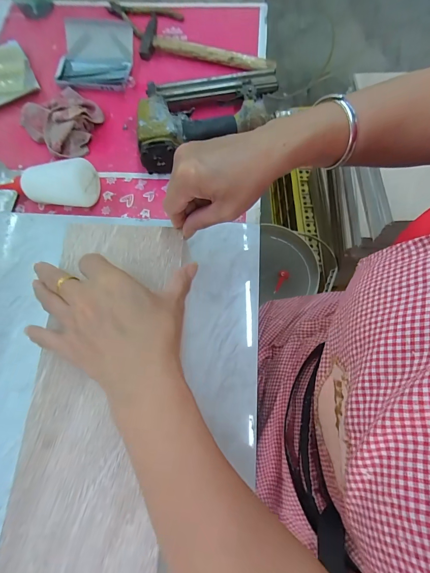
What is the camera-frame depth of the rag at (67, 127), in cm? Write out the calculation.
Opposite edges: (21, 108), (88, 151)
True size across the line of sight ≈ 13.0 cm
Size in the image = sqrt((88 - 21)^2 + (151 - 108)^2) = 80 px
Focal length ≈ 300 px
Distance = focal length * true size / size in the image = 300 * 13.0 / 80 = 48.8 cm
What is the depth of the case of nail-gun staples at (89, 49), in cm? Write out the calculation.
Opposite edges: (59, 62), (133, 61)
True size across the line of sight ≈ 13.1 cm
Size in the image = sqrt((133 - 59)^2 + (62 - 61)^2) = 74 px
Distance = focal length * true size / size in the image = 300 * 13.1 / 74 = 53.1 cm
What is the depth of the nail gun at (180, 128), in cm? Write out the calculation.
Opposite edges: (136, 131), (272, 115)
True size across the line of sight ≈ 21.4 cm
Size in the image = sqrt((272 - 136)^2 + (131 - 115)^2) = 137 px
Distance = focal length * true size / size in the image = 300 * 21.4 / 137 = 46.9 cm
